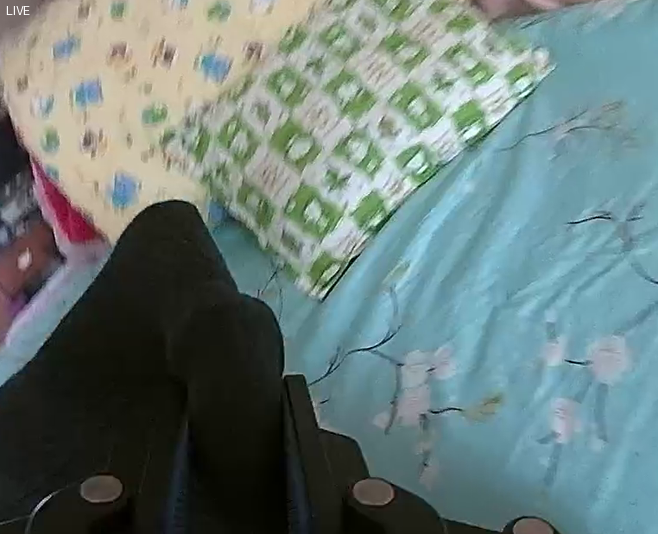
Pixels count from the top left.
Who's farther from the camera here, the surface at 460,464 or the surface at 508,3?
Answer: the surface at 508,3
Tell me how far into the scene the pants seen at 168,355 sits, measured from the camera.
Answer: 11.2 cm
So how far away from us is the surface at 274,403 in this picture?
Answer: 10.9 cm
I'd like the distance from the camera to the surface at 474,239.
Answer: 40.2 cm
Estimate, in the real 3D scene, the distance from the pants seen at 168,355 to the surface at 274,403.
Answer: 2.6 cm
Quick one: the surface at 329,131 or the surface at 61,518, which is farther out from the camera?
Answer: the surface at 329,131
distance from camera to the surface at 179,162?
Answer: 53.3 cm
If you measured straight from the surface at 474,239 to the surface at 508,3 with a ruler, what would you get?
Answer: 32.3 cm
